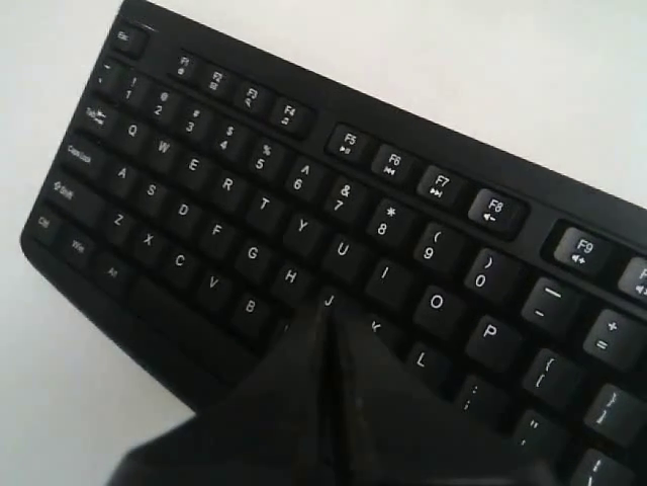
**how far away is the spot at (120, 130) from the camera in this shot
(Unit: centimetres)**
The spot at (120, 130) sits about 23.1 cm away.

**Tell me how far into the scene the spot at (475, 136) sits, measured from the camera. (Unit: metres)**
It's about 0.191 m away.

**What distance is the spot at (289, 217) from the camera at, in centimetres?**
Somewhere near 19.5 cm.

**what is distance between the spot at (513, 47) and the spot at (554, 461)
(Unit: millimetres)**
About 144 mm, straight-line.

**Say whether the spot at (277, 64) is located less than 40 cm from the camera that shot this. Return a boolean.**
true

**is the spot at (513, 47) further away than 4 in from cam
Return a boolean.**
true

